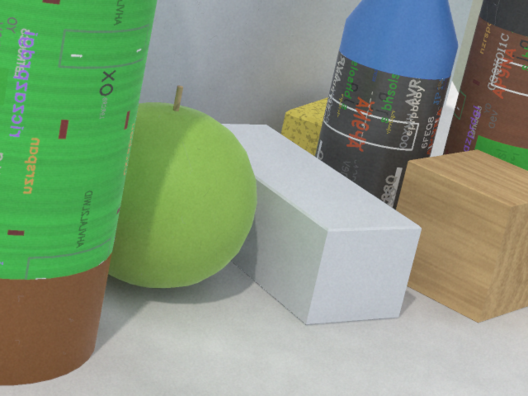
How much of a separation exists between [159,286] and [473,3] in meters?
3.51

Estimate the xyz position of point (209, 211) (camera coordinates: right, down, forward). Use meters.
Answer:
(-0.021, 0.005, 0.521)

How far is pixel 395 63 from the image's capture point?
62.0 cm

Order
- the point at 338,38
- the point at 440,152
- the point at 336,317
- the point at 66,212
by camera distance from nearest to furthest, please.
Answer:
the point at 66,212 → the point at 336,317 → the point at 338,38 → the point at 440,152

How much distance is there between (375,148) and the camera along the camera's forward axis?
0.63 meters

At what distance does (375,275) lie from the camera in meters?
0.56

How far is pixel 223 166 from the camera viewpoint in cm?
52.7

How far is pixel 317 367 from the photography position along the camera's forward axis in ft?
1.70

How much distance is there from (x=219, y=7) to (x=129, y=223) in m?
0.17

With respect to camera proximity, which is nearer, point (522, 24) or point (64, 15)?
point (64, 15)

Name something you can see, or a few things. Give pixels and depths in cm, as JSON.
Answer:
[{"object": "block", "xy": [322, 236], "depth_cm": 54.1}]

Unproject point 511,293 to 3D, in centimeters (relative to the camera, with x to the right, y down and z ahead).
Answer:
(11.1, 4.3, 60.4)

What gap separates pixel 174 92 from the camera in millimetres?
647

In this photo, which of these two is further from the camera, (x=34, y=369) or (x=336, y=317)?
(x=336, y=317)

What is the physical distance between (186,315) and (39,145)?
0.441ft

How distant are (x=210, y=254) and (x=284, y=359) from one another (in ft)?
0.17

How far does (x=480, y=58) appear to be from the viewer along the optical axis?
0.65 metres

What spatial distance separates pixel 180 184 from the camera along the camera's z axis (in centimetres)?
51.6
